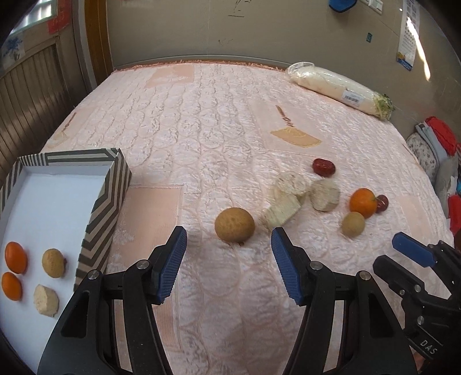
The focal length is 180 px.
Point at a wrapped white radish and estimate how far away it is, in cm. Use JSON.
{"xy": [340, 91], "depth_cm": 30.2}
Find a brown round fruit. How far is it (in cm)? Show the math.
Position in the image: (234, 224)
Edges: (221, 239), (248, 212)
Size in the image = √((248 − 221)² + (239 − 212)²) = 38 px
Physical size ≈ 2.7 cm
Depth = focal length × physical size ÷ size in the image = 180 × 2.7 ÷ 38 = 12.8 cm
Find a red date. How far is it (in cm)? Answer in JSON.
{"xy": [323, 167], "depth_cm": 17.5}
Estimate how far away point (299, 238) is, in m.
0.138
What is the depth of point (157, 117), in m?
0.221
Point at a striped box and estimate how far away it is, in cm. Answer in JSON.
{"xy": [105, 199], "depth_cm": 11.0}
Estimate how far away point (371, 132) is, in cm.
27.6
